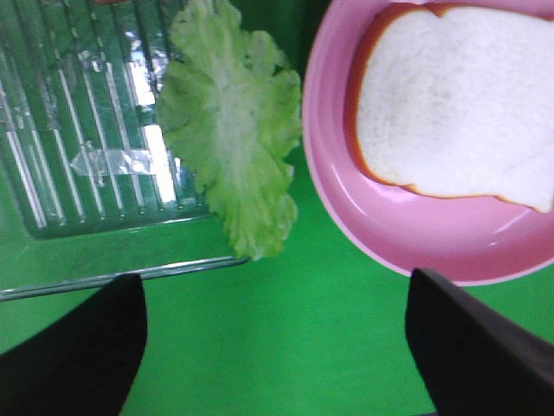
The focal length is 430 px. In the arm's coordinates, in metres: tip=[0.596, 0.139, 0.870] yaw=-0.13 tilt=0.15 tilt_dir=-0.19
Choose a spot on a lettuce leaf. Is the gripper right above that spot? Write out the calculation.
Lettuce leaf: at (229, 121)
Going straight down, the gripper lands at: (250, 208)
Offset right in the picture ≈ -0.007 m
Offset up in the picture ≈ 0.032 m
Picture right, in the arm's axes = (cos(yaw), sin(yaw)) = (cos(-0.13), sin(-0.13)) = (0.992, -0.130)
Picture up, in the arm's axes = (-sin(yaw), cos(yaw)) = (0.130, 0.992)
Move = offset right × picture right + offset up × picture up = -0.007 × (0.992, -0.130) + 0.032 × (0.130, 0.992) = (-0.003, 0.033) m
Target = tip + move = (0.596, 0.139) + (-0.003, 0.033) = (0.593, 0.172) m
Distance to move = √((-0.003)² + 0.033²) = 0.033 m
Lined up (within 0.02 m)? 0.033 ≥ 0.02, so no
